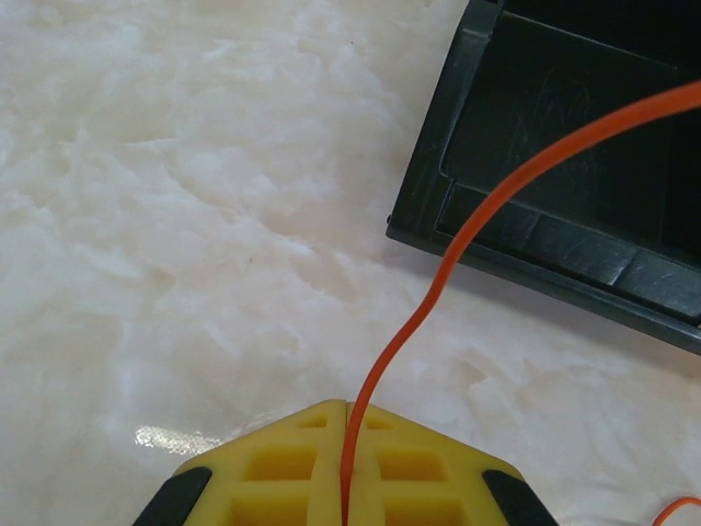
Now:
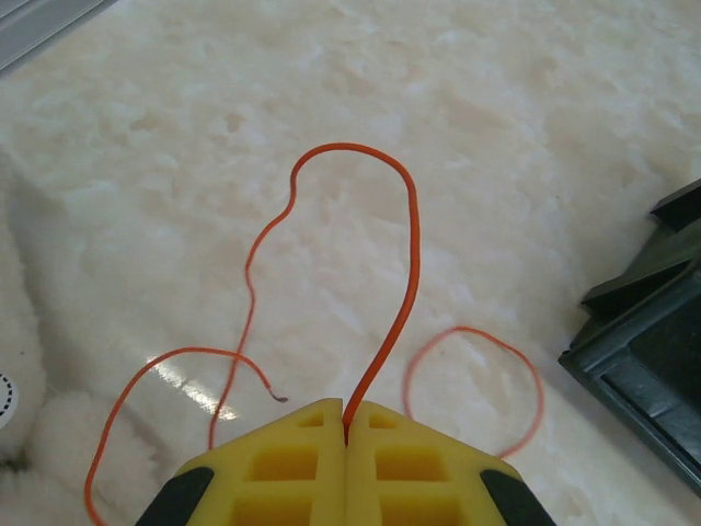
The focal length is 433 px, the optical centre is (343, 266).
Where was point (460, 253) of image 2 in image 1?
[246, 142]
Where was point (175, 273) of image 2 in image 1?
out of view
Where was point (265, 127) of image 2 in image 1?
out of view
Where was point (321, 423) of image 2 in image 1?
on the gripper
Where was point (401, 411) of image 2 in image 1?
[214, 347]
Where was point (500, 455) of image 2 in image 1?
[359, 349]
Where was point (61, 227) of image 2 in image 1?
out of view
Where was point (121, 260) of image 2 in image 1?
out of view
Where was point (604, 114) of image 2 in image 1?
out of view
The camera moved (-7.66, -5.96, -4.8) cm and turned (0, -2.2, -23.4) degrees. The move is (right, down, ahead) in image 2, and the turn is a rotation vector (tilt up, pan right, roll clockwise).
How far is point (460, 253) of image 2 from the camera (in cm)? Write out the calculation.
Match in image 1: (246, 142)
Lens distortion: small
With the camera's turn undone = (246, 142) rotated by (0, 2.2, 23.4) degrees = (320, 118)
Disparity in x = 320 - 460 = -140 px
Pixels from centre = 320 - 343 = -23 px
Depth = (focal length · move right - pixels from centre · move ahead) / disparity = (433 · (-7.66) - (-23) · (-4.8)) / (-140) = (-3316.78 - 110.4) / (-140) = -3427.18 / (-140) = 24.5 cm
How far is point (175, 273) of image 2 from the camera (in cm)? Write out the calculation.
Match in image 1: out of view, so can't triangulate
Estimated depth ≈ 21.0 cm
